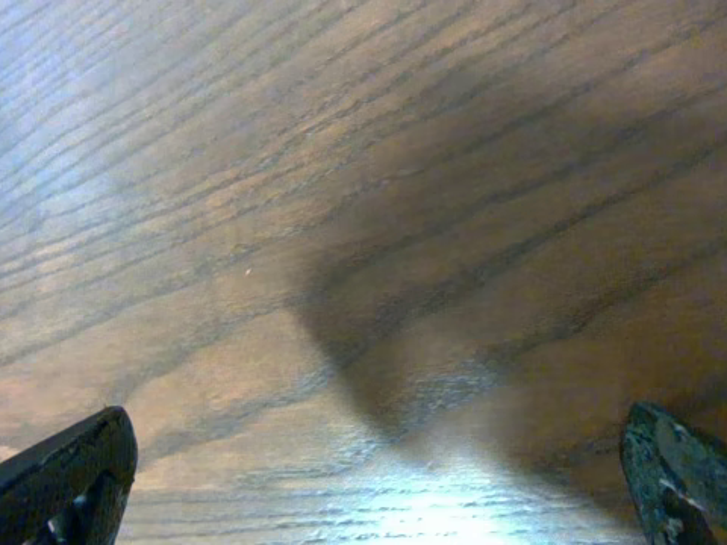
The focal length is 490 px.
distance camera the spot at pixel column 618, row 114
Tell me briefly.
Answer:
About 10.3 centimetres from the camera.
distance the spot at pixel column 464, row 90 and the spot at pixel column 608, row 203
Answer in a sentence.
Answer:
It comes to 4.4 centimetres.
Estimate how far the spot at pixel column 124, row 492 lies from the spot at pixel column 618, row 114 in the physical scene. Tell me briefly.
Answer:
About 12.6 centimetres.
